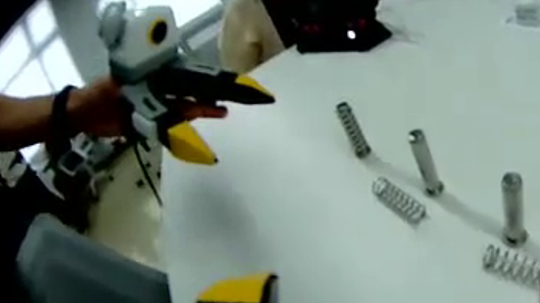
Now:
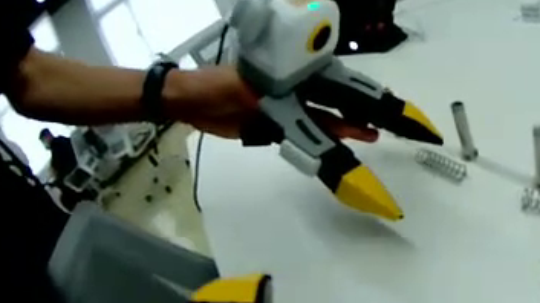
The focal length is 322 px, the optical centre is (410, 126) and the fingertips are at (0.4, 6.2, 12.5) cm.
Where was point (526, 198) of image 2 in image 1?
[493, 255]
